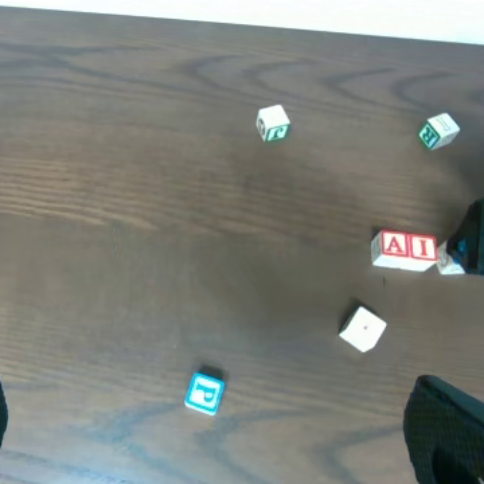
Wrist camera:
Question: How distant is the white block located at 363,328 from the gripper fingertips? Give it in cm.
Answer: Approximately 37.6 centimeters.

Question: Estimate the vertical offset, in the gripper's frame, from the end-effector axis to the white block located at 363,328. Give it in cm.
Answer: 19.4 centimeters down.

